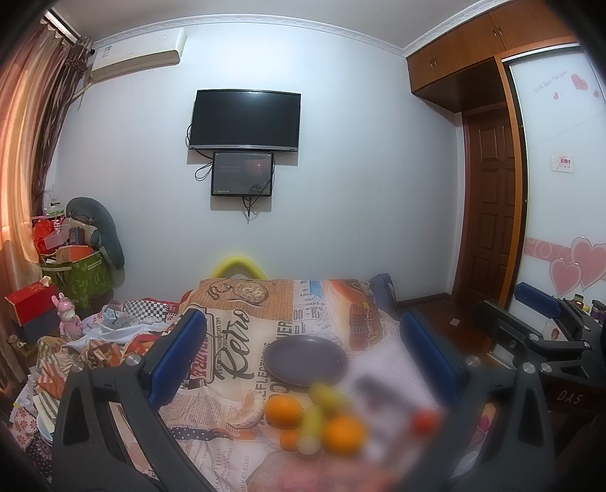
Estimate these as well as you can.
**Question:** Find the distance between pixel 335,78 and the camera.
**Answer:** 148 centimetres

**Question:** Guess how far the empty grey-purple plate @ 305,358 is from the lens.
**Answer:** 51 centimetres

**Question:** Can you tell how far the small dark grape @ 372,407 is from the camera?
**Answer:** 34 centimetres

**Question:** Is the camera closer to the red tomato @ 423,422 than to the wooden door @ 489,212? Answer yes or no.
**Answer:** yes

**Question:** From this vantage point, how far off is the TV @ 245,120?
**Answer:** 133 centimetres

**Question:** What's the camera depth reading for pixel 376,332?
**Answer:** 62 centimetres

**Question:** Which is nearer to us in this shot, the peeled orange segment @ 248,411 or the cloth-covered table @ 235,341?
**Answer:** the peeled orange segment

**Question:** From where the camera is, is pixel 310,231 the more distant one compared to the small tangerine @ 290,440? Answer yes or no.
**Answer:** yes

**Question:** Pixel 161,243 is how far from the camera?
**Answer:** 139 centimetres

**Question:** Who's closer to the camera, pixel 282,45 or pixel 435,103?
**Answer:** pixel 282,45

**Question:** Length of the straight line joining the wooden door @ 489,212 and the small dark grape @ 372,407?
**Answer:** 212 centimetres

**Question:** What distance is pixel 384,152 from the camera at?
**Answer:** 170 centimetres

